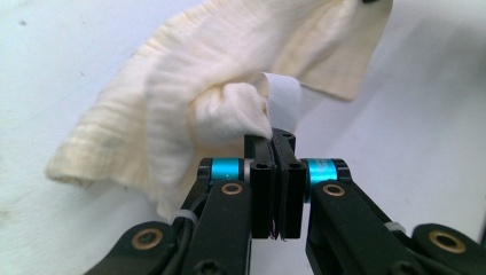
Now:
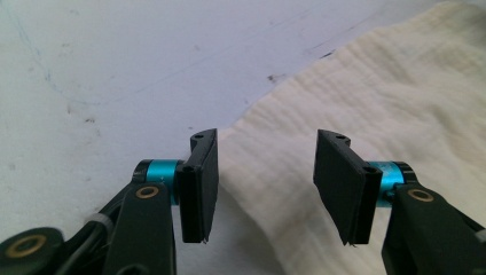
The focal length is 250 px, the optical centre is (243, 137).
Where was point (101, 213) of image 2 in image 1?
on the gripper
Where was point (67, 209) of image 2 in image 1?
out of view
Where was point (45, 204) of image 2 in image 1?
out of view
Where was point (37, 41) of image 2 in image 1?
out of view
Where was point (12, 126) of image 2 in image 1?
out of view
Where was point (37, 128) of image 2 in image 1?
out of view
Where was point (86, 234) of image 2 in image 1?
on the gripper
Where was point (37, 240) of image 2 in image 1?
on the gripper
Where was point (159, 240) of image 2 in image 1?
on the gripper
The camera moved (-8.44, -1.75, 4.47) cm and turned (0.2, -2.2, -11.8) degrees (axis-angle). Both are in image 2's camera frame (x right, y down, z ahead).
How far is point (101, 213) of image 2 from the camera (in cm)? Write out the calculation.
In image 1: it moves with the camera, so can't triangulate
Estimated depth ≈ 6.7 cm
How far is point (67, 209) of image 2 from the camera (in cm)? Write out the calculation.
In image 1: out of view, so can't triangulate
Estimated depth ≈ 12.0 cm
